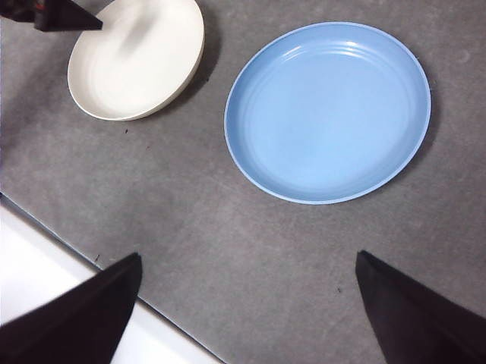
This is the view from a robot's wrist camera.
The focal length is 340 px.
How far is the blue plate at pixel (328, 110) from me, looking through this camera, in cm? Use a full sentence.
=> The blue plate at pixel (328, 110) is at a depth of 35.9 centimetres.
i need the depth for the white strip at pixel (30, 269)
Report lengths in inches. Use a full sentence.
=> In this image, the depth of the white strip at pixel (30, 269) is roughly 16.1 inches.
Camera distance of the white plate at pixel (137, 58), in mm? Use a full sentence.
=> The distance between the lens and the white plate at pixel (137, 58) is 459 millimetres.
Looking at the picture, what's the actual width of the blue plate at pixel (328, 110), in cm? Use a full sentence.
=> The blue plate at pixel (328, 110) measures 19.9 centimetres across.
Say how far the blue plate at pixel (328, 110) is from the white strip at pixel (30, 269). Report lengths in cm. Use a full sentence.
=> Going straight from the blue plate at pixel (328, 110) to the white strip at pixel (30, 269) covers 39.0 centimetres.
